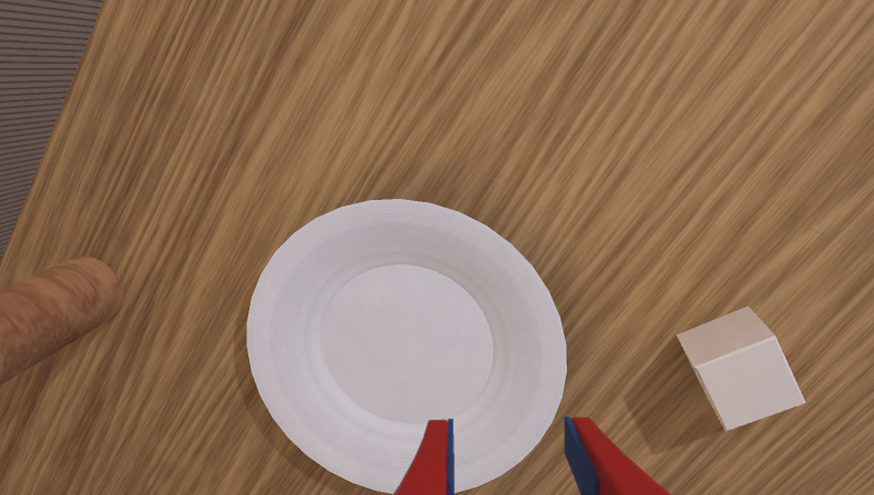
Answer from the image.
The point at (389, 312) - right of the hand or not? Yes or no?
no
How far apart are the jaw tips and the plate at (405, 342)? Measure in centimetres. Leave out the unit.
15.1
From what the wrist cam shows, up or down to be dead-on the point at (792, 173)?
up
Would you say the end effector should go up or down, in its camera view, to point directly at the point at (576, 245)?
up
gripper to the cylinder: go left or go right?
left
How far must the jaws travel forward to reach the level of the cylinder? Measure in centimetres. Leave out the unit.
12.2
Is the block left or right of the robot hand?
right
Lateral shift needed to align the end effector with the point at (576, 245)? Measure in centimetres. Leave out the unit. Positive means right.
+4.0
